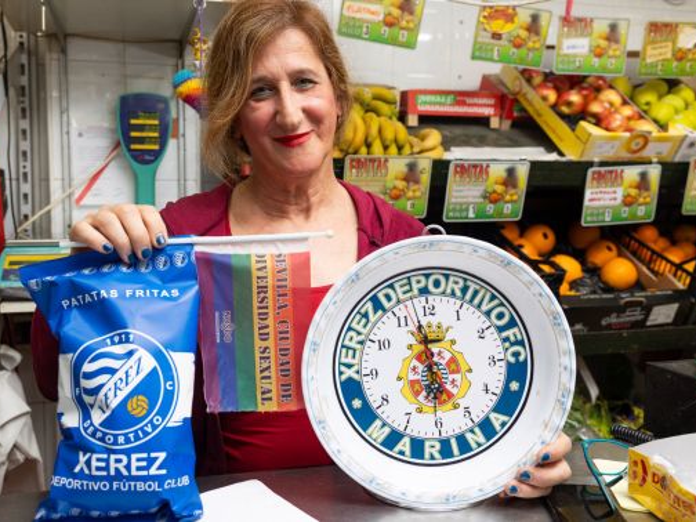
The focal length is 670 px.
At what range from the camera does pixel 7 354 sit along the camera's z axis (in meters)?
2.09

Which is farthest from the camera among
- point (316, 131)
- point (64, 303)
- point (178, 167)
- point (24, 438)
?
point (178, 167)

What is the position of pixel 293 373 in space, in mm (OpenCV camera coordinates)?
(-75, 154, 919)

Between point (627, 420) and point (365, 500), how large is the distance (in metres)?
2.22

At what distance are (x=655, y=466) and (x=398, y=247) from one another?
42 cm

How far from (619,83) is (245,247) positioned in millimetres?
2485

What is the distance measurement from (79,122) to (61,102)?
9 cm

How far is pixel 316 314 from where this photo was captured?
2.80ft

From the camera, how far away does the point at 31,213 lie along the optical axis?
2445 millimetres

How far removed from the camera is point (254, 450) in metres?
1.13

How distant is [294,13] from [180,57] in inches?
54.6

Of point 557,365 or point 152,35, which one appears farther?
point 152,35

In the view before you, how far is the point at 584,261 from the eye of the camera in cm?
276

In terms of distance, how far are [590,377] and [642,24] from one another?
5.51 ft

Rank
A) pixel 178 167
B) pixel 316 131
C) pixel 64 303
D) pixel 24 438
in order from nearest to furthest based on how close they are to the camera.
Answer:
pixel 64 303
pixel 316 131
pixel 24 438
pixel 178 167

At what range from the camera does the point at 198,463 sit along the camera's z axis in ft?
3.82

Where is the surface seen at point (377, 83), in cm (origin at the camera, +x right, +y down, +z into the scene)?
(12, -75, 285)

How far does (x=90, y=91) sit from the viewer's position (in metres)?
2.42

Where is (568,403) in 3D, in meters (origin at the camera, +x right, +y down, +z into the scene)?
(0.28, 0.19, 0.89)

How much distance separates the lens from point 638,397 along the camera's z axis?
3.16 m

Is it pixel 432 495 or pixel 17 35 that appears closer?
pixel 432 495

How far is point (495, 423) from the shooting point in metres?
0.91

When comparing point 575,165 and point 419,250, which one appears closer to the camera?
point 419,250
